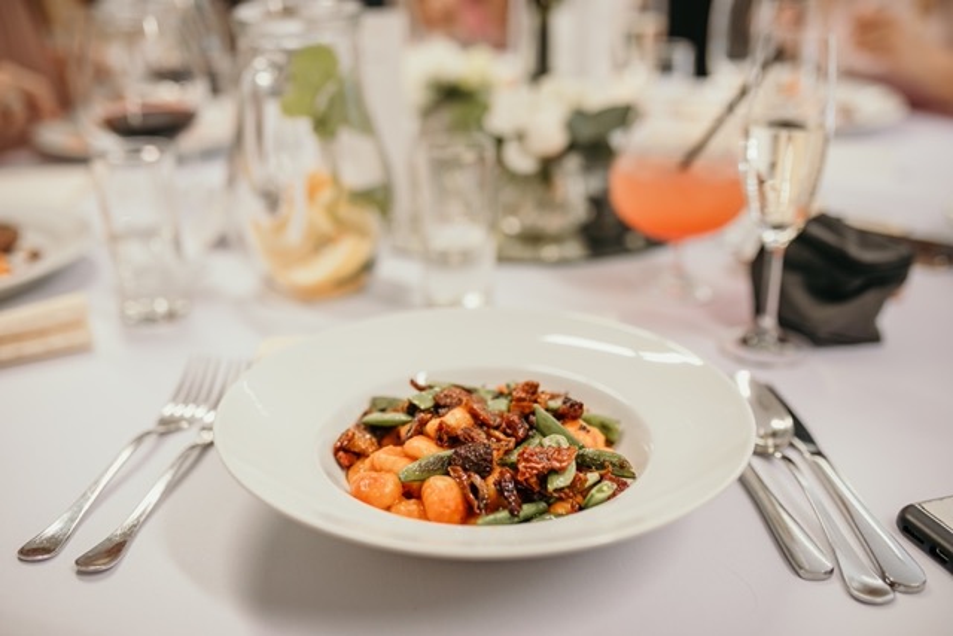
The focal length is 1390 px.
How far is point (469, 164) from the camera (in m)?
0.996
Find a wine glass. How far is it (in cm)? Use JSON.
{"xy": [669, 176], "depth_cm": 100.3}
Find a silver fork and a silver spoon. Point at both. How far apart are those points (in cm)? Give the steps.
Silver fork: pixel (161, 484), depth: about 73.9 cm
Silver spoon: pixel (837, 538), depth: about 68.8 cm
Gap across the image: about 34.7 cm
Depth gap = 73.9 - 68.8 = 5.1 cm
Total distance = sqrt(gap across the image^2 + depth gap^2) = sqrt(34.7^2 + 5.1^2) = 35.1 cm
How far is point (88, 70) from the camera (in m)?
1.175
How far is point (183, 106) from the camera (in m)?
1.202
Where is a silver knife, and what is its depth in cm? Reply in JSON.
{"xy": [861, 516], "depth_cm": 69.3}
